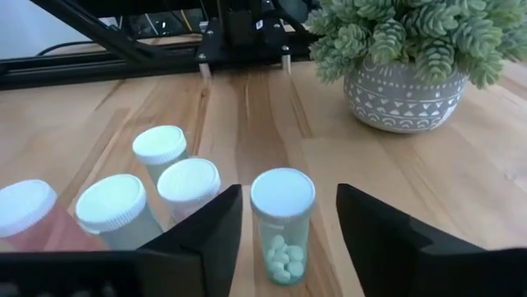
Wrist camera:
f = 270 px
**For the fingers to point straight at the grey patterned pot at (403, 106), how much horizontal and vertical travel is needed?**
8.8 cm to the right, 1.6 cm up

**Alignment to the white cap at (160, 143), two components please: lateral and vertical.**
6.7 cm to the left, 0.9 cm up

**How far does the hand need to go straight ahead to be even with the grey patterned pot?**
about 9.8 cm

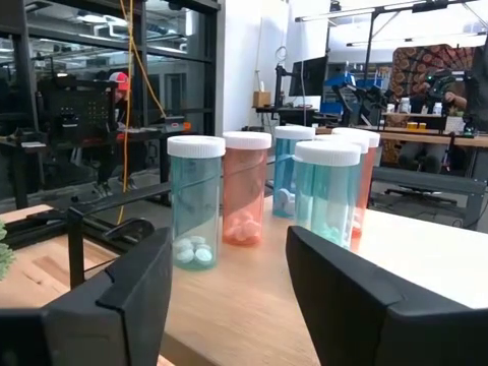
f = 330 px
**For the fingers to point straight at the white cap at (187, 146), how much horizontal and vertical travel is needed?**
1.8 cm to the left, 1.9 cm up

**Alignment to the pink bottle at (248, 143), two components please: lateral and vertical.**
1.2 cm to the right, 1.5 cm up

**How far does the hand need to go straight ahead to be even with the white cap at (187, 146)?**
about 4.7 cm

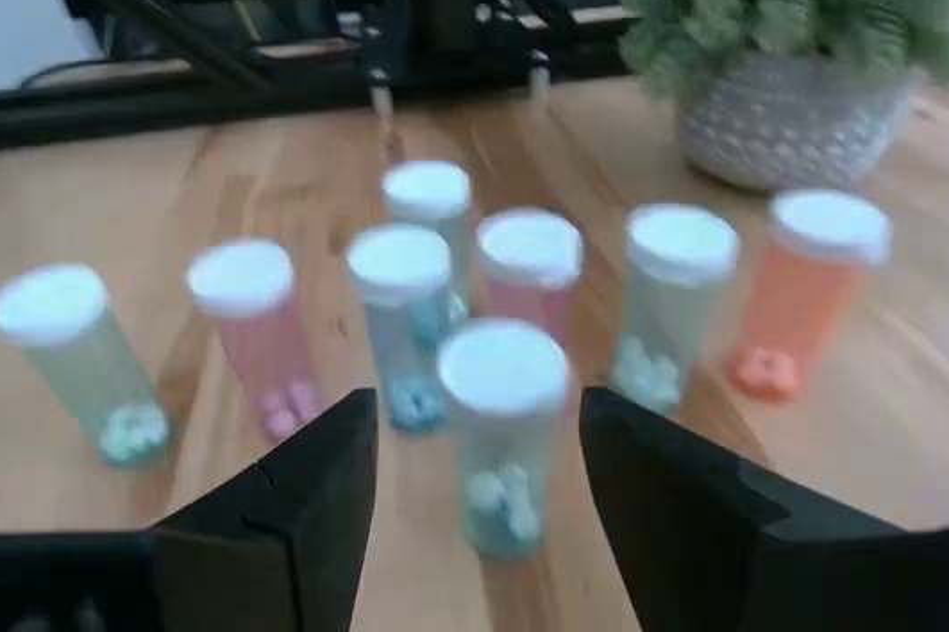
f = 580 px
**For the fingers to point straight at the pink bottle at (828, 241), how much horizontal and vertical travel is needed?**
8.9 cm to the right, 2.1 cm up

**How far does the hand need to go straight ahead to be even with the pink bottle at (828, 241)?**
about 4.6 cm

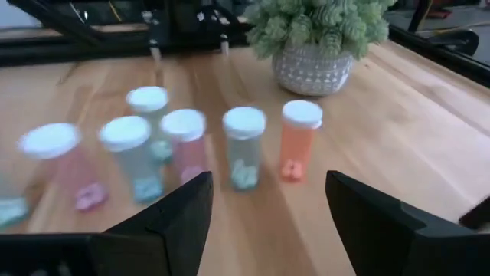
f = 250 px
**For the fingers to point straight at the pink bottle at (50, 144), how much horizontal and vertical travel is needed?**
12.5 cm to the left, 0.3 cm up

**How far does the hand need to go straight ahead to be even with the orange bottle at (302, 112)?**
about 6.6 cm

